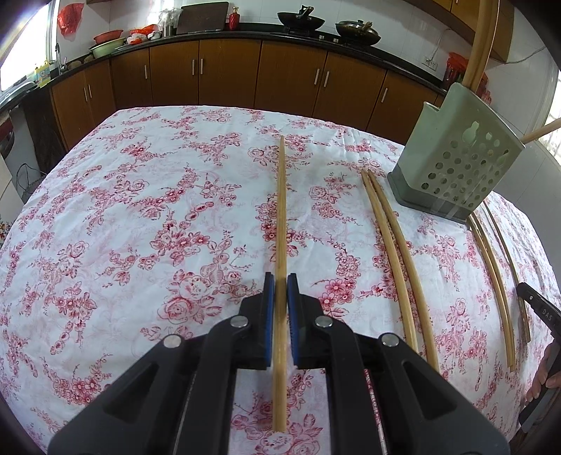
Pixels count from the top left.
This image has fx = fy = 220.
- the spot at pixel (370, 255) z-depth: 6.2 inches
- nearer item, the spot at pixel (122, 249) vs the spot at pixel (418, 74): The spot at pixel (122, 249)
- camera range to the spot at pixel (424, 161): 6.5 inches
- the spot at pixel (379, 74) distance from viewpoint: 37.3 inches
- the spot at pixel (115, 141) or the spot at pixel (332, 243) farther away: The spot at pixel (115, 141)
- distance from the spot at pixel (418, 74) to the spot at pixel (122, 249): 86.9 inches
- distance from the spot at pixel (379, 74) to the spot at pixel (332, 243): 53.4 inches
